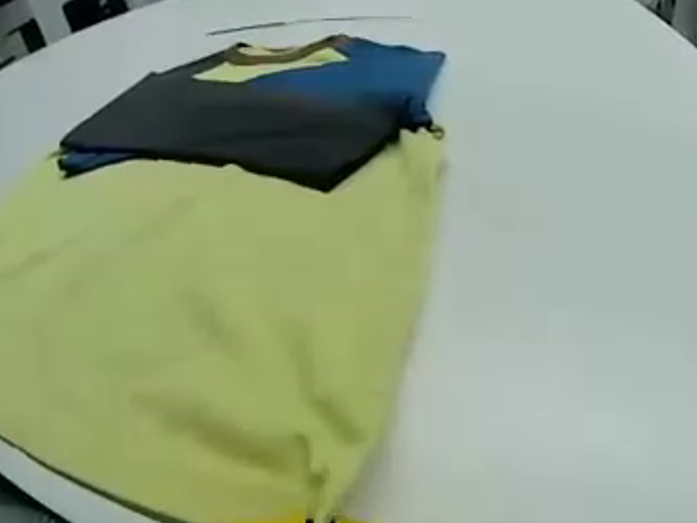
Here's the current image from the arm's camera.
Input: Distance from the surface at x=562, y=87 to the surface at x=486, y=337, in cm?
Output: 26.5
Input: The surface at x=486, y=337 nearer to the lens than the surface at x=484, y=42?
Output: yes
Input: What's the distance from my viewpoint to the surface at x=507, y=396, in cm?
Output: 13.7
